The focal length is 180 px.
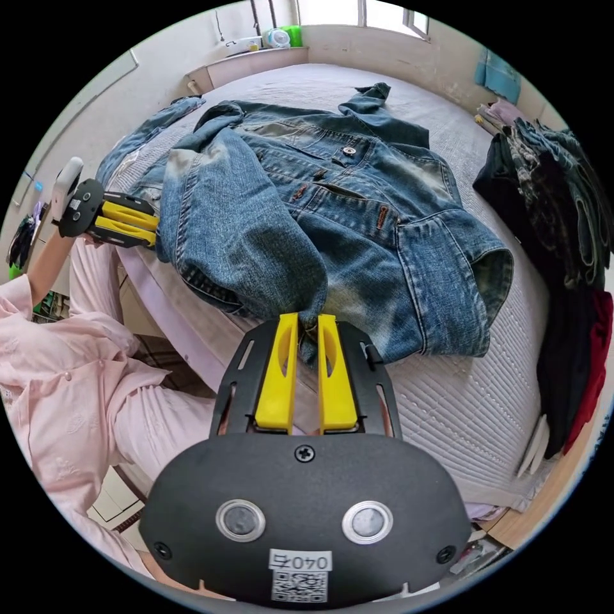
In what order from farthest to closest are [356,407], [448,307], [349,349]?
[448,307]
[349,349]
[356,407]

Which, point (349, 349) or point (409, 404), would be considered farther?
point (409, 404)

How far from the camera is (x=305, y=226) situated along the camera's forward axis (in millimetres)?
184

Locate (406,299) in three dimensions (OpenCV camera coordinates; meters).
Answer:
(0.096, -0.015, 0.159)

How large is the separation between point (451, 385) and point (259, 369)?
0.765 ft

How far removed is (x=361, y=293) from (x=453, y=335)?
0.113m

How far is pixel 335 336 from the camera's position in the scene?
96mm

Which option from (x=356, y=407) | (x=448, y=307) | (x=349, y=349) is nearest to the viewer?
(x=356, y=407)

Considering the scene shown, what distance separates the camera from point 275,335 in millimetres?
96

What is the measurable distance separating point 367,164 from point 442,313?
271mm

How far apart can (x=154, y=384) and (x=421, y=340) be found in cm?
45.8

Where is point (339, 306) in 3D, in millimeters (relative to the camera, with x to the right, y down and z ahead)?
(30, -8, 170)

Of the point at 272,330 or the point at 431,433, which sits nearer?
the point at 272,330

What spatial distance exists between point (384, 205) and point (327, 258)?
0.095 meters

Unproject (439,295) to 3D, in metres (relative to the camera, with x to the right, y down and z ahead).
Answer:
(0.136, -0.019, 0.156)

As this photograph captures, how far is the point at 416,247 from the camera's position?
0.564ft

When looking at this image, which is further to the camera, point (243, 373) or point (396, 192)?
point (396, 192)

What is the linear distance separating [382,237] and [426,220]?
8.9 centimetres

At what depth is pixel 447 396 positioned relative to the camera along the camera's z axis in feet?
0.563

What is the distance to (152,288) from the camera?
228mm

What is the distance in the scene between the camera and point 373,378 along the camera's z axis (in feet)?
0.241

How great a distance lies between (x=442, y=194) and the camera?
0.677ft

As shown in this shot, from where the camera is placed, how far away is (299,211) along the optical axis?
0.612ft
